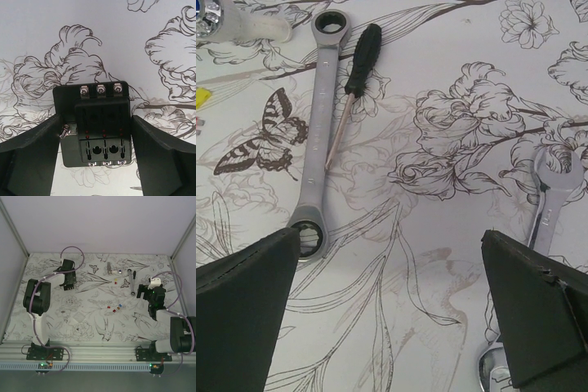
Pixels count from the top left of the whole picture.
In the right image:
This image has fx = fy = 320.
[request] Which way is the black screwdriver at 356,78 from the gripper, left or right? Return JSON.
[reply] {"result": "left"}
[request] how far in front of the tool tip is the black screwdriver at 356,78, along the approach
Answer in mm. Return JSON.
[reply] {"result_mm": 164}
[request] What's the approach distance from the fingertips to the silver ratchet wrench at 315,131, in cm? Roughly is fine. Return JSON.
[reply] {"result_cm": 12}
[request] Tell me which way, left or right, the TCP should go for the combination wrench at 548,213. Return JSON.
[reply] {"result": "right"}
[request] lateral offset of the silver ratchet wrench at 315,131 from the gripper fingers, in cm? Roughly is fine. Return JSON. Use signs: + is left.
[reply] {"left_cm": 6}
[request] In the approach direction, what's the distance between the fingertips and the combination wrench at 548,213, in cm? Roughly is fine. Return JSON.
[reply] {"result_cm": 6}
